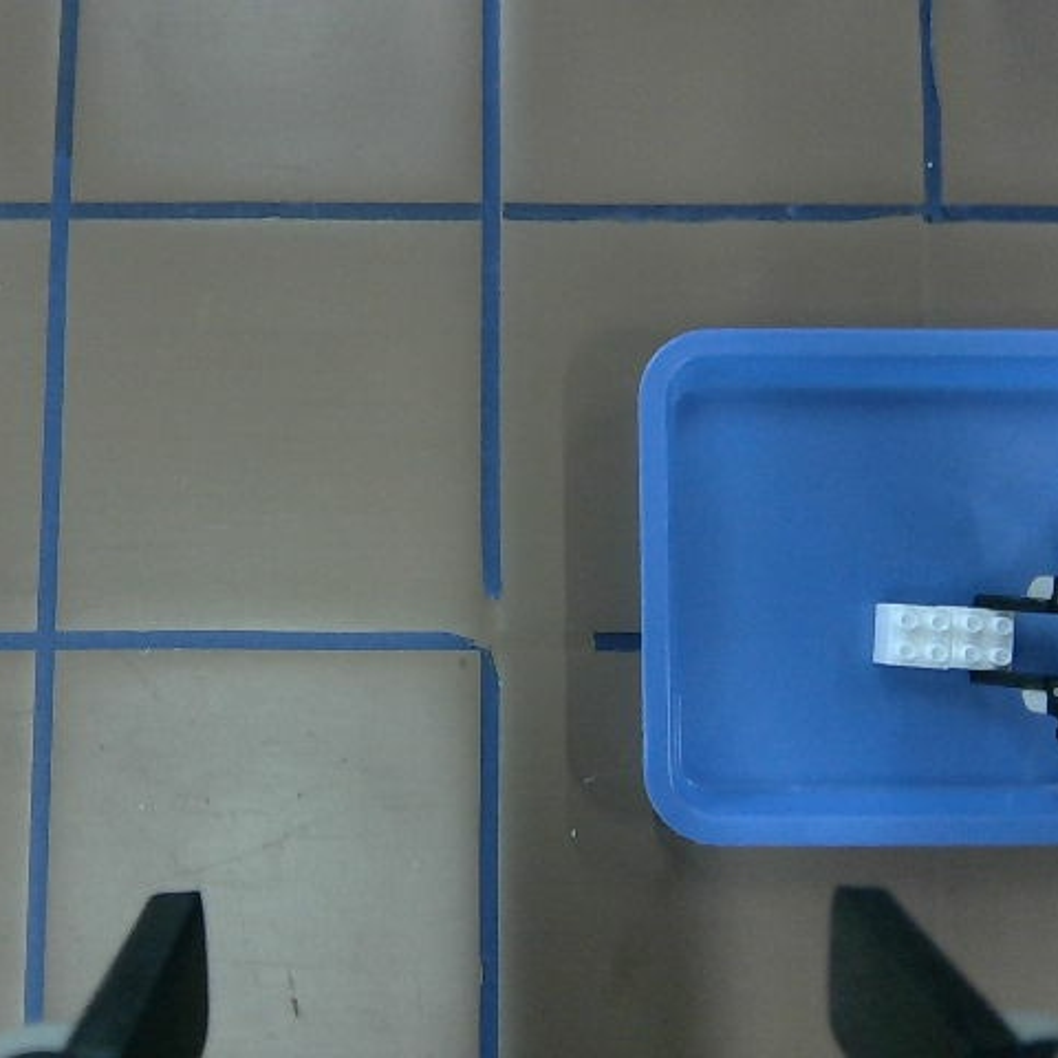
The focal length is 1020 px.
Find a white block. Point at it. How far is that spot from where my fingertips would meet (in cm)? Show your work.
Where the fingertips would meet: pixel (523, 899), depth ≈ 16.0 cm
White block: pixel (915, 638), depth ≈ 52.7 cm
Ahead = object depth - fingertip depth = 52.7 - 16.0 = 36.7 cm
Right of the fingertips ≈ 23.0 cm
Down from the fingertips ≈ -0.3 cm
Straight-line distance = √(ahead² + right² + down²) = √(36.7² + 23.0² + (-0.3)²) = 43.3 cm
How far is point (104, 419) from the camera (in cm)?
55.7
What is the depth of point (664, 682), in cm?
51.5
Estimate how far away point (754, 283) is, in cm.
56.1
